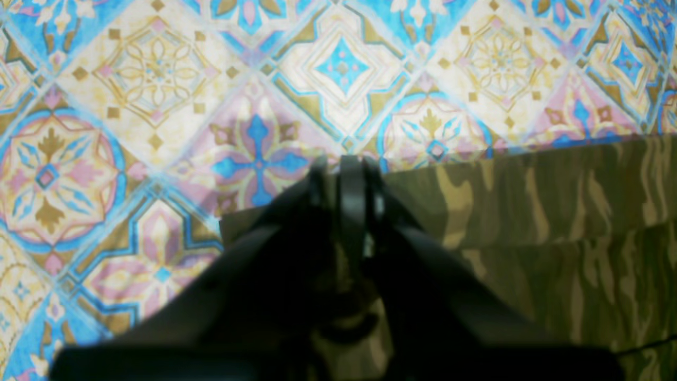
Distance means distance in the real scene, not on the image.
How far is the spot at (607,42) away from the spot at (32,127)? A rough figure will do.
0.43 m

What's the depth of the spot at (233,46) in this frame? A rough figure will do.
0.20 m

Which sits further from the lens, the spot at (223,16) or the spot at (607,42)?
the spot at (607,42)

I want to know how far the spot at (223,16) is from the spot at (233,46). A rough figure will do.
0.02 m

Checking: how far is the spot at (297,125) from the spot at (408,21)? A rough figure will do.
0.12 m

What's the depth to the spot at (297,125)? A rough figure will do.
0.20 m

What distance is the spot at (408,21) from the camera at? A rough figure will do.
0.21 m

